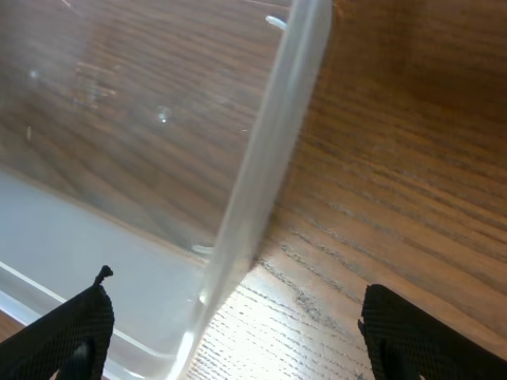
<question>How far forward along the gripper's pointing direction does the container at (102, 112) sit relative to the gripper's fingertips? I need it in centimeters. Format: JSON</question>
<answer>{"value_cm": 16.8}</answer>
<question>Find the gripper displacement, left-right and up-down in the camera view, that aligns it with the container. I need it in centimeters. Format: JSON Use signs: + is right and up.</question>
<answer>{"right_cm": -9.4, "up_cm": 2.0}</answer>
